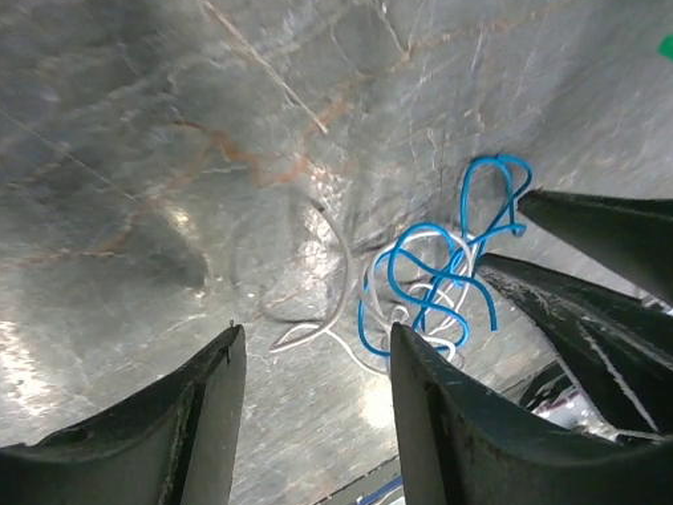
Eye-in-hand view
Please verify whether the lens is less than 150 mm from the point at (x=446, y=331).
Answer:
no
Find the distance between the point at (x=617, y=92) and the camera.
Answer:
Roughly 205 mm.
Judging from the image, how far is the point at (x=446, y=331) from the point at (x=197, y=176)?
Answer:
Estimated: 187 mm.
How big is the depth gap between the point at (x=657, y=113) and the point at (x=615, y=233)?
Answer:
The point at (x=657, y=113) is farther by 51 mm.
The point at (x=197, y=176) or the point at (x=45, y=79), farther from camera?
Answer:
The point at (x=197, y=176) is the farther one.
How much distance lies between the point at (x=657, y=113) and the point at (x=617, y=92), point to point?
Answer:
Approximately 50 mm.
How far do you reckon the point at (x=199, y=371) is from the point at (x=45, y=79)?
Answer:
approx 61 mm
